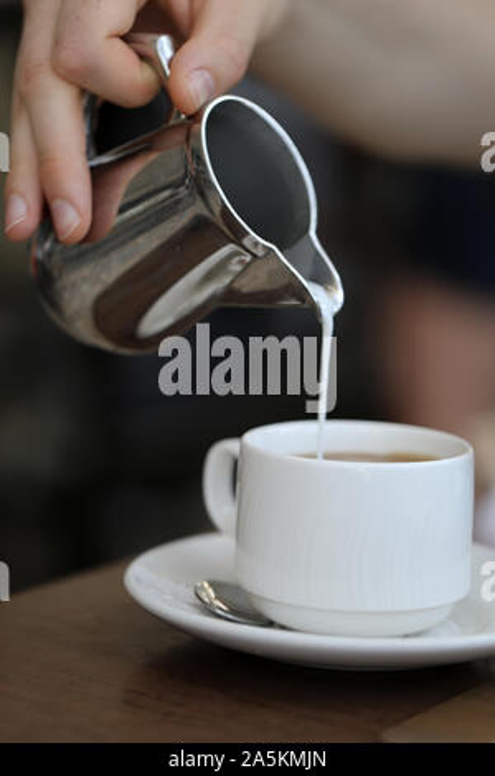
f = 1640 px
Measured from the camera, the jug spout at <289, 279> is 54.2cm away.
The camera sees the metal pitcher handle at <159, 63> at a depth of 59.3cm.
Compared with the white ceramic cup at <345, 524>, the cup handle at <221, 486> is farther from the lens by 9.9cm.
